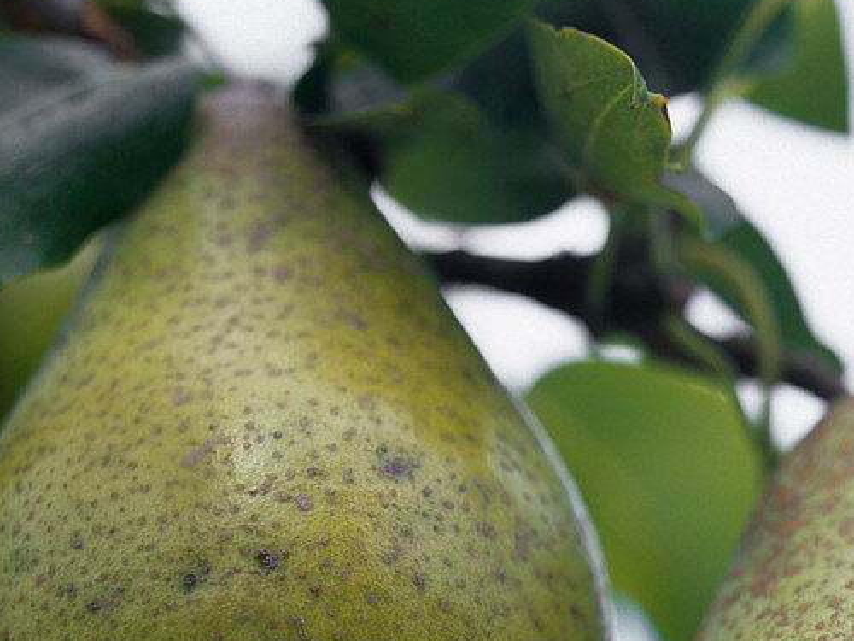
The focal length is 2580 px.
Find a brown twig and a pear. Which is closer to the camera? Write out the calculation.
Brown twig: at (629, 310), depth ≈ 28.6 cm
Pear: at (267, 633), depth ≈ 22.1 cm
Depths: 22.1 < 28.6
Answer: pear
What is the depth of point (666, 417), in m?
0.340
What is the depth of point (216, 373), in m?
0.236
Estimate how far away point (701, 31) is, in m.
0.287
